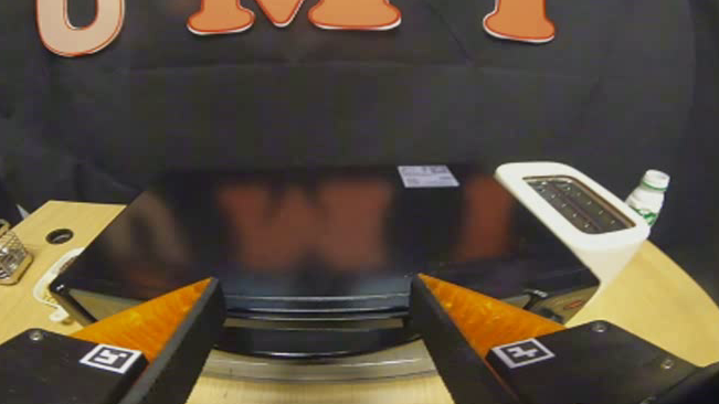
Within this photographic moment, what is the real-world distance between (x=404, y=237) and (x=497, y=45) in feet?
2.15

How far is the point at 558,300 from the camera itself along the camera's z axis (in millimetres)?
206

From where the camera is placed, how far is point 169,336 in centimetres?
9.8

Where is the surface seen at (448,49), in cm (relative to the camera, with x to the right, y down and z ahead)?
(20.3, -36.8, 68.5)

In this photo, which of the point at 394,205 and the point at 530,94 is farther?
the point at 530,94

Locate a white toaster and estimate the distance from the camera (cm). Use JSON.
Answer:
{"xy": [578, 214], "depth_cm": 36.4}

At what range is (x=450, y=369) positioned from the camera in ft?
0.35

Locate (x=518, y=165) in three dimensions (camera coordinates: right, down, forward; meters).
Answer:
(0.254, -0.058, 0.522)

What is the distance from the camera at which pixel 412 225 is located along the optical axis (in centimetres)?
29.4

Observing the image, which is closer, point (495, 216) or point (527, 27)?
point (495, 216)

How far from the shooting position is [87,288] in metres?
0.18

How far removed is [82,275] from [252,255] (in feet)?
0.44

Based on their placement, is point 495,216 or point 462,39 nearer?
point 495,216

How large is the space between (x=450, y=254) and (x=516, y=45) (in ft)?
2.25

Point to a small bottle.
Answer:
(648,193)

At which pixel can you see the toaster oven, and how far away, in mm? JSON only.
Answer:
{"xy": [308, 246], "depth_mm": 262}

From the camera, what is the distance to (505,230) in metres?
0.28

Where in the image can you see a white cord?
(60, 312)

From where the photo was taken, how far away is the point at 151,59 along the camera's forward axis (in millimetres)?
639

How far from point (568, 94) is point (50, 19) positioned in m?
1.39

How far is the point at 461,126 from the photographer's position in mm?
771
